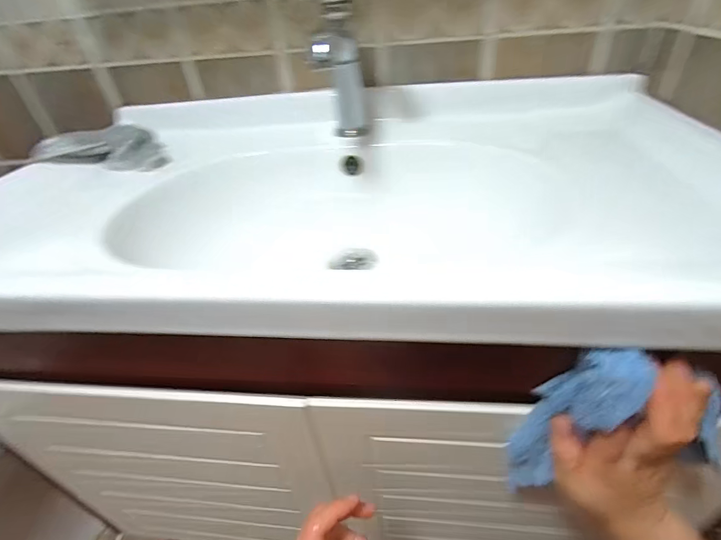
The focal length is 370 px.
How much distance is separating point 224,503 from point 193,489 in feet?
0.204

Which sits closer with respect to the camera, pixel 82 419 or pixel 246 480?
pixel 82 419

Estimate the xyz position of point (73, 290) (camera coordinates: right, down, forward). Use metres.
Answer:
(-0.332, 0.024, 0.445)

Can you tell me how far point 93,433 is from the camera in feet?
1.632

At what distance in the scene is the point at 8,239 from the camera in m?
0.406

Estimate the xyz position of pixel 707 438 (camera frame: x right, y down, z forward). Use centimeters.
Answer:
(22.7, 11.0, 23.4)

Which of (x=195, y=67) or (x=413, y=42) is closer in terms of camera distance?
(x=413, y=42)

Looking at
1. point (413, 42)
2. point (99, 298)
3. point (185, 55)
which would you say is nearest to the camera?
point (99, 298)

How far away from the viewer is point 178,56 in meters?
0.602

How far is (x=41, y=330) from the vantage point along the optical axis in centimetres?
43.1

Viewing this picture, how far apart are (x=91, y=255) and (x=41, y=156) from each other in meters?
0.148

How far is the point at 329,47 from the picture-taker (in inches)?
14.91

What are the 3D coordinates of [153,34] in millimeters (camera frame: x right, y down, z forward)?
(-308, -353, 578)

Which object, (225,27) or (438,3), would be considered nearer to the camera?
(438,3)

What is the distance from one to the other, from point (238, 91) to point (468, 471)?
655 millimetres

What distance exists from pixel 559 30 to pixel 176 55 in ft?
1.866

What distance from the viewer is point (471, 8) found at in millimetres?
506

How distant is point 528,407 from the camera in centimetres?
27.2

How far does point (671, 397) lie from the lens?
0.213 meters

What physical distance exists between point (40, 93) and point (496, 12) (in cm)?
76.3

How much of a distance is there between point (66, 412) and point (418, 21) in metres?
0.687

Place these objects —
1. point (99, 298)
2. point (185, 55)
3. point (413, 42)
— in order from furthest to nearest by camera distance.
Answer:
1. point (185, 55)
2. point (413, 42)
3. point (99, 298)

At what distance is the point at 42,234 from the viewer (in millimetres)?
428
